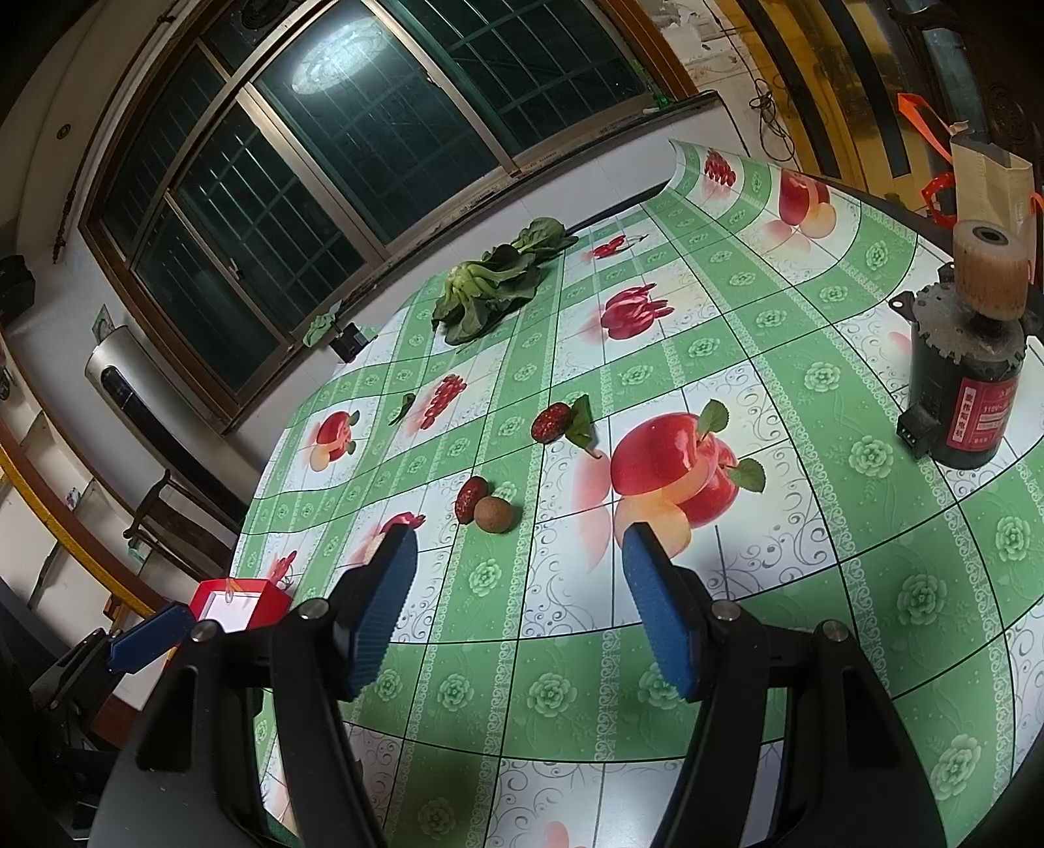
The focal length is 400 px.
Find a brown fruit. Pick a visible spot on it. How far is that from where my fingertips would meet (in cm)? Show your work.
Where the fingertips would meet: at (521, 541), depth ≈ 12.9 cm
Brown fruit: at (494, 516), depth ≈ 21.8 cm
Ahead = object depth − fingertip depth = 21.8 − 12.9 = 8.9 cm
Right of the fingertips ≈ -1.4 cm
Down from the fingertips ≈ 1.1 cm
Total distance = √(ahead² + right² + down²) = √(8.9² + (-1.4)² + 1.1²) = 9.1 cm
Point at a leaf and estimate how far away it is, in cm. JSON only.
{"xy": [748, 475], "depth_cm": 15.9}
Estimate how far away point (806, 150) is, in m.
0.837
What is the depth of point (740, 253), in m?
0.289
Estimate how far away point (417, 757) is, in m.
0.142
